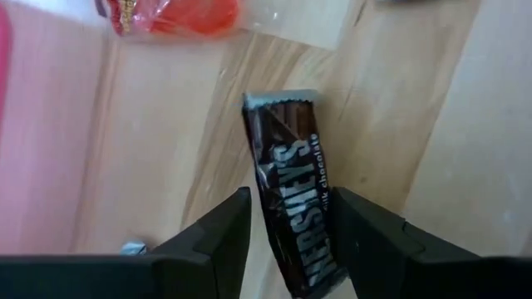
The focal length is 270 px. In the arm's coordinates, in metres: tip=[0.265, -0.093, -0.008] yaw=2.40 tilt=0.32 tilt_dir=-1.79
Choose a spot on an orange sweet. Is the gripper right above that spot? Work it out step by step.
Orange sweet: at (179, 15)
Going straight down, the gripper lands at: (293, 198)
Offset right in the image ≈ -0.046 m
Offset up in the image ≈ 0.073 m
Image right, in the arm's axes = (cos(yaw), sin(yaw)) = (cos(2.40), sin(2.40)) = (-0.737, 0.675)
Image up, in the arm's axes = (-sin(yaw), cos(yaw)) = (-0.675, -0.737)
Move = offset right × image right + offset up × image up = -0.046 × (-0.737, 0.675) + 0.073 × (-0.675, -0.737) = (-0.015, -0.085) m
Goal = tip + move = (0.265, -0.093) + (-0.015, -0.085) = (0.250, -0.178) m
Length of the move = √((-0.015)² + (-0.085)²) = 0.086 m
Lined up (within 0.02 m)? 0.086 ≥ 0.02, so no
